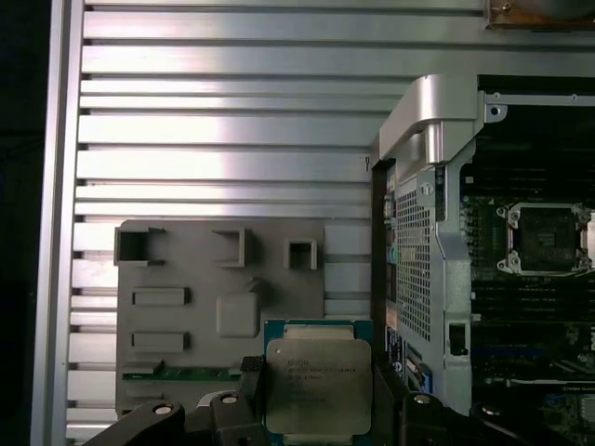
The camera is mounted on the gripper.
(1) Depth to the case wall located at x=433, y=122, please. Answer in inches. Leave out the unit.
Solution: 9.4
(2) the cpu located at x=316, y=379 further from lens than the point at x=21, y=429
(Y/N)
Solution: N.
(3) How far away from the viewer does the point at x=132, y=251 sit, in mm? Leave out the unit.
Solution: 378
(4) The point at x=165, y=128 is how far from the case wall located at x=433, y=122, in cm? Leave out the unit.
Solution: 29.1
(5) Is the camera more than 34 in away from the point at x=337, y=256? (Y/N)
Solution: N.
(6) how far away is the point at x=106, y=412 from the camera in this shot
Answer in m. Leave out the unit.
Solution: 0.390
